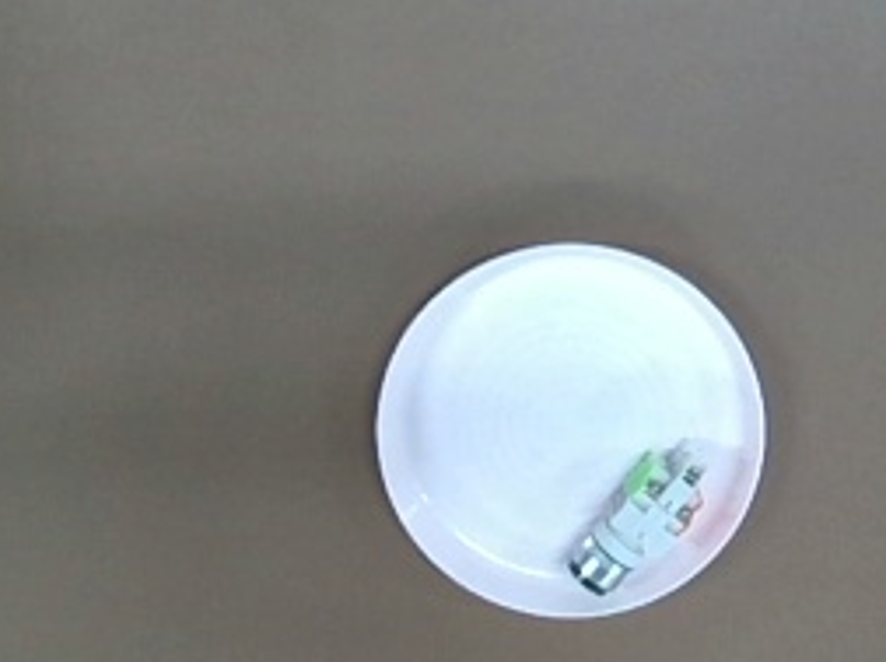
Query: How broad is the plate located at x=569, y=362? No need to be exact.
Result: 184 mm.
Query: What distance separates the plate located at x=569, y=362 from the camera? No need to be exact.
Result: 651 mm.
